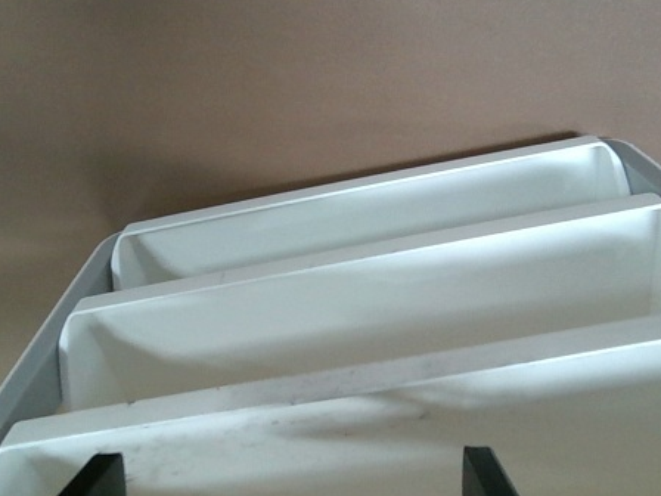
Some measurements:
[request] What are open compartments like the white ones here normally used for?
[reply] They are normally used for storing things and keeping them tidy.
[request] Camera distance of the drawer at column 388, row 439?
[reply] 18.2 cm
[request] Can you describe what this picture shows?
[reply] A tilted view of three empty white drawer-like compartments in a grey frame against a brown surface, with two dark gripper tips at the bottom edge.
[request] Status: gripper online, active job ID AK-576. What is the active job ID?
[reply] AK-576
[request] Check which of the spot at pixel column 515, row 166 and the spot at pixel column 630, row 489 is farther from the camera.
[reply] The spot at pixel column 515, row 166
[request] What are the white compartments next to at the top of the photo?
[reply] A plain brown surface
